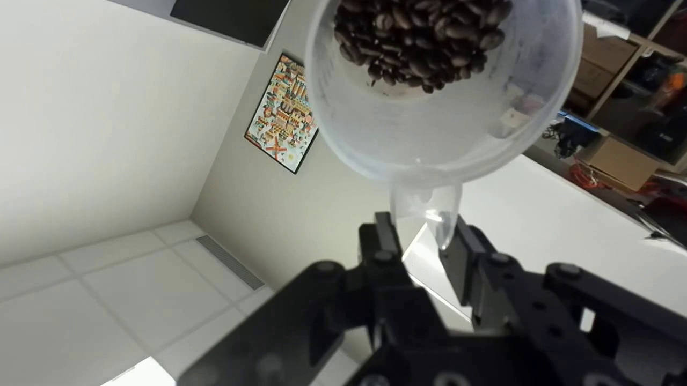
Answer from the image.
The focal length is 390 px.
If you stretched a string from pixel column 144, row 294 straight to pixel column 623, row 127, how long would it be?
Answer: roughly 2.88 m
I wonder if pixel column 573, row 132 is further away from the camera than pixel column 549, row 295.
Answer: yes
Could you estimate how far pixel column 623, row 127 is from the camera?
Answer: roughly 1.79 m
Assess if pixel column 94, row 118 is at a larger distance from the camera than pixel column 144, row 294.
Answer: no
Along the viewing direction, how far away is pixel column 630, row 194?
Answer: roughly 1.84 m
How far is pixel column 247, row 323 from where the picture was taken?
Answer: roughly 0.10 m
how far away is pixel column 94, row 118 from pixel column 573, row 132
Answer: roughly 2.45 m
